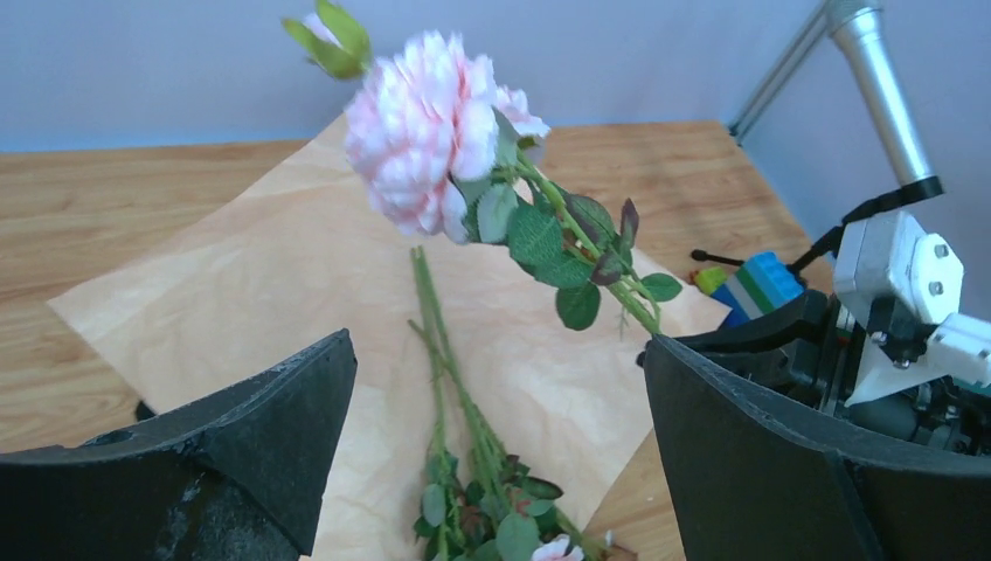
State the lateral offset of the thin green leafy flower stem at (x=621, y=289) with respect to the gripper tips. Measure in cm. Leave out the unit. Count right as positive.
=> 6.9
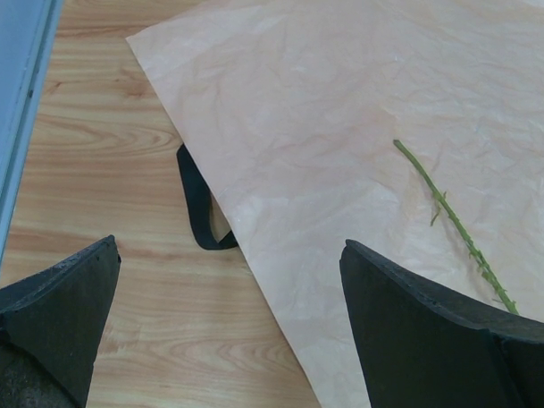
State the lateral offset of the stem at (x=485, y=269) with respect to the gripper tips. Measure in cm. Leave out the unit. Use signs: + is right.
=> 22.6
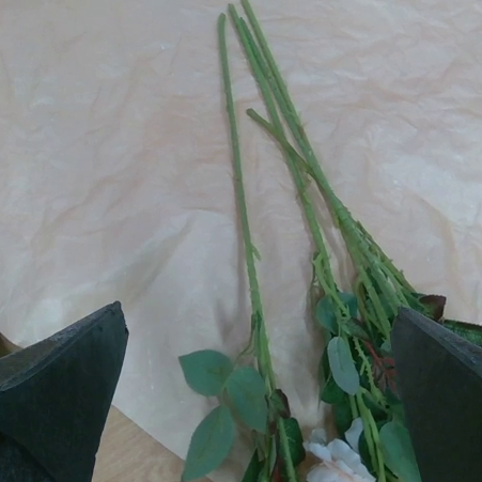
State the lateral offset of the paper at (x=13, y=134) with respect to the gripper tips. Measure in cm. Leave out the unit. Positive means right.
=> -18.2
